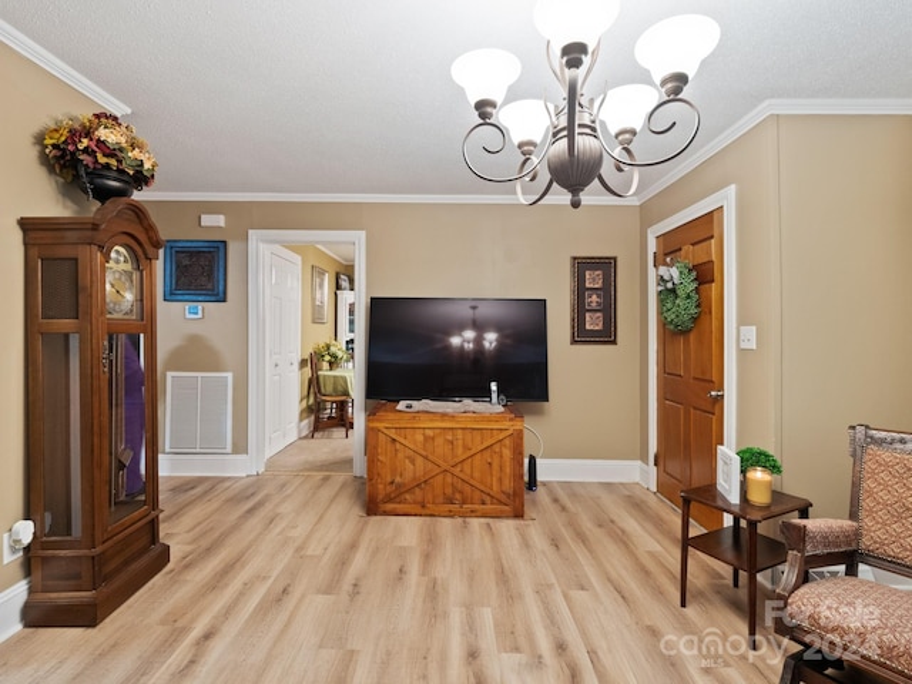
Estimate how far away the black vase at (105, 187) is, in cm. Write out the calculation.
Edges: (78, 183), (134, 190)
Real size ~ 26.3 cm
Size in pixels = sqrt((134 - 78)**2 + (190 - 183)**2) = 56 px
Focal length ~ 440 px
Depth = focal length * real size / size in pixels = 440 * 26.3 / 56 = 206.6 cm
